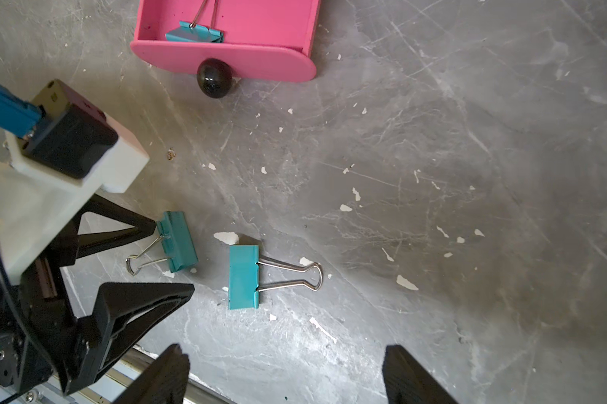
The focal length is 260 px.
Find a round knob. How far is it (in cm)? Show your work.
Location: (213, 72)
Edge pixels: (197, 78), (232, 78)
Apparent span = 232 - 197 = 35 px
Real span: about 3.1 cm
Distance from the camera = focal length * real span / apparent span = 260 * 3.1 / 35 = 23.0 cm
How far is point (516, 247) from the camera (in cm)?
18.3
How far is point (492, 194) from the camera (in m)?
0.19
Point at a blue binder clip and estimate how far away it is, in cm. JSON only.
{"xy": [243, 287], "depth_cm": 22.1}
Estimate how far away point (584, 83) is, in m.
0.18
